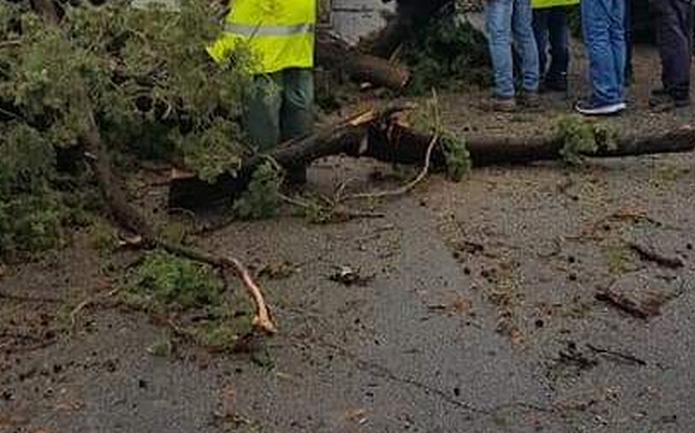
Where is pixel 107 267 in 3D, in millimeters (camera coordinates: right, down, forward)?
(-1123, 237, 6243)

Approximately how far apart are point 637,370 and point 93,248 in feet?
9.50

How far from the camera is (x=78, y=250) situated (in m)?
6.49

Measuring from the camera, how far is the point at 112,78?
271 inches

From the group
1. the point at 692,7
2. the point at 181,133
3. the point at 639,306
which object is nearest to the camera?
the point at 639,306

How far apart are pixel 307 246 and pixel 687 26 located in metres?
4.68

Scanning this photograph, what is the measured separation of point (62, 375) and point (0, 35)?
93.7 inches

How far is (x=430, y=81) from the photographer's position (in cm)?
1061

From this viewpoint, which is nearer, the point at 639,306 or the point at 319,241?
the point at 639,306

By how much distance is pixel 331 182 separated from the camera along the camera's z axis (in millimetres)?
7661

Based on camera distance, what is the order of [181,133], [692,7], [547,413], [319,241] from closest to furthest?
[547,413]
[319,241]
[181,133]
[692,7]

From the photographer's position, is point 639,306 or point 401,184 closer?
point 639,306

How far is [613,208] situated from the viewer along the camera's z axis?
22.5ft

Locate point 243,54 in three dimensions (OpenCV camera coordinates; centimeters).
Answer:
(-54, -84, 681)

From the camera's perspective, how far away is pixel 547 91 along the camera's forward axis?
1063 cm

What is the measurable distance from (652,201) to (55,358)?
11.0 ft

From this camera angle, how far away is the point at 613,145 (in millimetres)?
7478

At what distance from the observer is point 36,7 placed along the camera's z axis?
741cm

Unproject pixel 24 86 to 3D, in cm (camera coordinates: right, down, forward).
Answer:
(-146, -59, 605)

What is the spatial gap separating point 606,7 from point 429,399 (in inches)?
224

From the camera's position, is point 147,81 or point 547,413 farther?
point 147,81

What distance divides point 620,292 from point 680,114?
401 cm

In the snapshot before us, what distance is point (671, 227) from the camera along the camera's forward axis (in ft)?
21.3
